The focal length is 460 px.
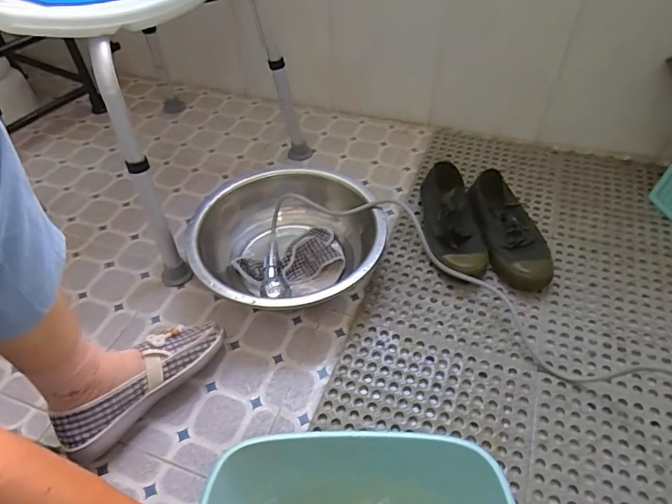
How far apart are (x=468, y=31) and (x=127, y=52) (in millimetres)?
897

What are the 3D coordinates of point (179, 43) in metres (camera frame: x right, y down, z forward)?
(-0.381, -0.509, 1.132)

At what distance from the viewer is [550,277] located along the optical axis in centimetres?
77.6

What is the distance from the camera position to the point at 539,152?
1062 millimetres

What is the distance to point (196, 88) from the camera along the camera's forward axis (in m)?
1.285

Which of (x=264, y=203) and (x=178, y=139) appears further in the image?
(x=178, y=139)

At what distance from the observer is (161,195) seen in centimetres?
100.9

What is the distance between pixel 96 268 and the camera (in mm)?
866

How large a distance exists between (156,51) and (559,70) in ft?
3.160

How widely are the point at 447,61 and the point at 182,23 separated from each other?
0.634 metres

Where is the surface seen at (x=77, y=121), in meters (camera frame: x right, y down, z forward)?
(-0.687, -0.347, 1.233)

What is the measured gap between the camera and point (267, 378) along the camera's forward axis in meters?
0.700

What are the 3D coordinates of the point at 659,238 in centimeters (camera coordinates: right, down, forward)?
(61.0, -2.5, 87.6)

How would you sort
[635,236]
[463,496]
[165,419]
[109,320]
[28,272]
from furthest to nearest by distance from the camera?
1. [635,236]
2. [109,320]
3. [165,419]
4. [463,496]
5. [28,272]

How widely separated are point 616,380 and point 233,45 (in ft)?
3.637

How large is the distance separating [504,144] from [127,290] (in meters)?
0.876

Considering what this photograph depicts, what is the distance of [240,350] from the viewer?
28.92 inches

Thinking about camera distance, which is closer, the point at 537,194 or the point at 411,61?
the point at 537,194

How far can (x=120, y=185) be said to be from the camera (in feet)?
3.365

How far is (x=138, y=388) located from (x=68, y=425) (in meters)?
0.088

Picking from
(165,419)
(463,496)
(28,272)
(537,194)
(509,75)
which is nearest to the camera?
(28,272)

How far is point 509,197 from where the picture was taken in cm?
88.3

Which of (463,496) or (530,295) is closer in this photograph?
(463,496)
